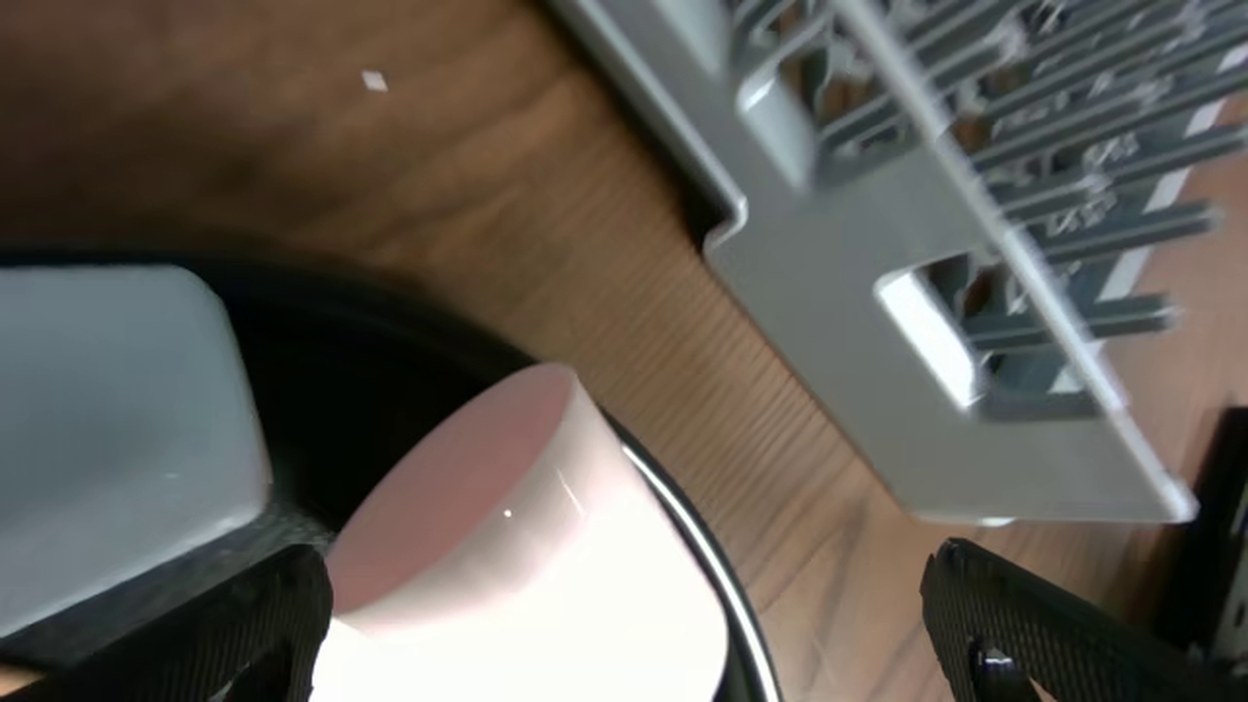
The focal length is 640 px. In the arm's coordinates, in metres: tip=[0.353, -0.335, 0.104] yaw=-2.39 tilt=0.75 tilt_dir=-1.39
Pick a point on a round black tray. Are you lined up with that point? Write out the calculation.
Round black tray: at (365, 361)
Spot straight below the gripper: (463, 510)
Gap right in the image ≈ -0.031 m
Gap up in the image ≈ 0.043 m
Image right, in the arm's axes = (cos(yaw), sin(yaw)) = (cos(-2.39), sin(-2.39)) = (-0.731, -0.683)
Image up, in the arm's axes = (-sin(yaw), cos(yaw)) = (0.683, -0.731)
Move = gap right × image right + gap up × image up = -0.031 × (-0.731, -0.683) + 0.043 × (0.683, -0.731) = (0.052, -0.010) m
New position = tip + move = (0.353, -0.335) + (0.052, -0.010) = (0.405, -0.345) m
Length of the move = √(0.052² + (-0.010)²) = 0.053 m
Lined up (within 0.02 m)? 0.053 ≥ 0.02, so no
